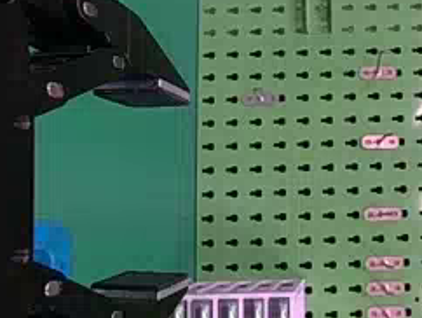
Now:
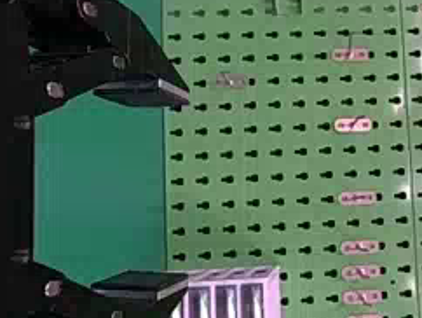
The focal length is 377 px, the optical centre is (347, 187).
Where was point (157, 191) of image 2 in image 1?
[188, 203]
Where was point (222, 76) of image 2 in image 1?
[253, 92]
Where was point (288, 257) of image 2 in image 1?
[313, 271]
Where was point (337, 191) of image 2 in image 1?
[363, 206]
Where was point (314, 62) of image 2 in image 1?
[343, 79]
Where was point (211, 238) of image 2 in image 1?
[239, 250]
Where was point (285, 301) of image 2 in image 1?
[309, 315]
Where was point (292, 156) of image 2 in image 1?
[319, 171]
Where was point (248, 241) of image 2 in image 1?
[275, 255]
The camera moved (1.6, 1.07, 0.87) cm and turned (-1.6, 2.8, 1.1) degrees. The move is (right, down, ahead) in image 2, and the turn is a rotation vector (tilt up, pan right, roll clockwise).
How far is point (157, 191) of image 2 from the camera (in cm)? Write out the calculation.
Same point in image 1: (188, 203)
Lens distortion: small
Without the rotation = (188, 203) rotated by (1.6, -2.8, -1.1) degrees = (166, 196)
Parallax in x = 166 − 157 = 9 px, too small to triangulate
Depth by eye ≈ 73.5 cm
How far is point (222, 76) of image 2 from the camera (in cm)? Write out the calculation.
Same point in image 1: (253, 92)
Lens distortion: small
Without the rotation = (253, 92) rotated by (1.6, -2.8, -1.1) degrees = (230, 81)
Parallax in x = 230 − 222 = 8 px, too small to triangulate
Depth by eye ≈ 77.6 cm
